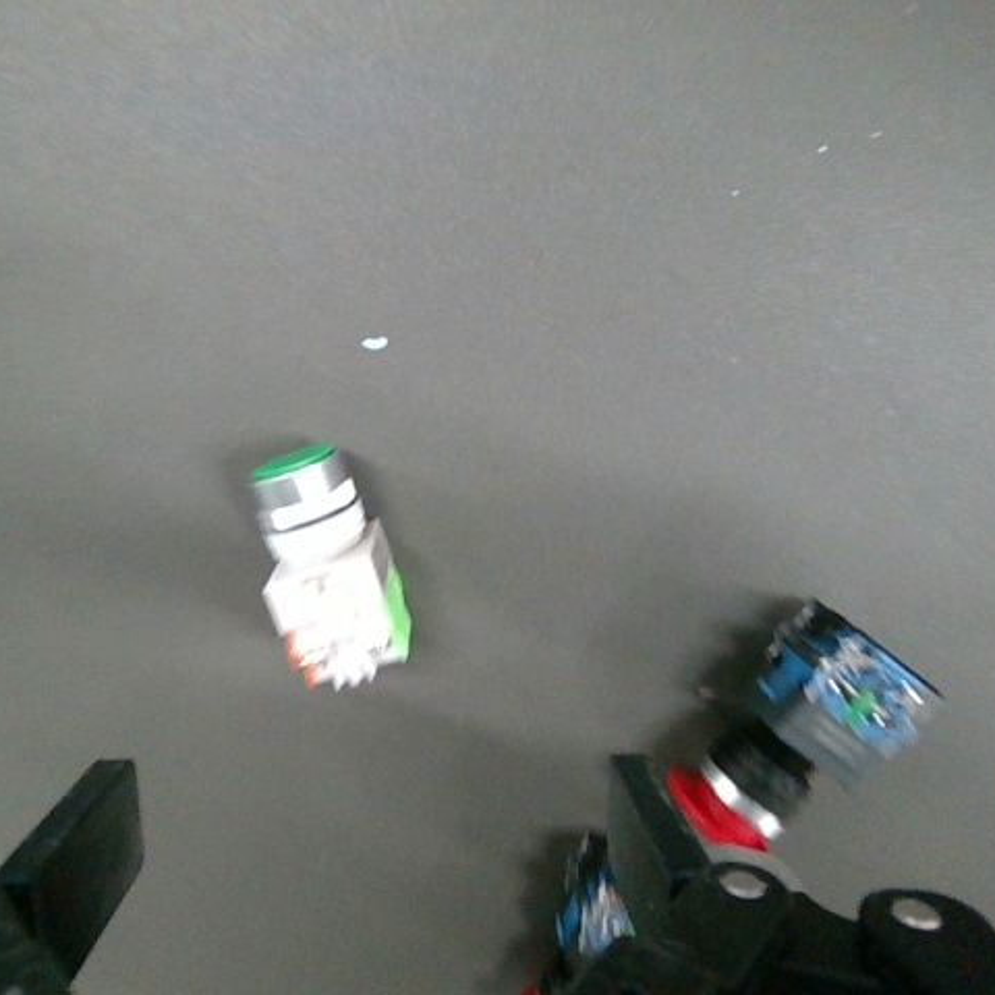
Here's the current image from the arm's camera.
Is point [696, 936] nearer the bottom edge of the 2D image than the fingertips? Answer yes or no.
Yes.
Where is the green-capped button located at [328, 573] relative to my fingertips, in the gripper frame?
It's 0.6 in to the left, 1.6 in up and 2.1 in forward in the gripper's frame.
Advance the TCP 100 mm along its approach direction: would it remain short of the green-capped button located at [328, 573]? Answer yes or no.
no
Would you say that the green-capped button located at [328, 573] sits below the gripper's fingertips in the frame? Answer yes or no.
No.
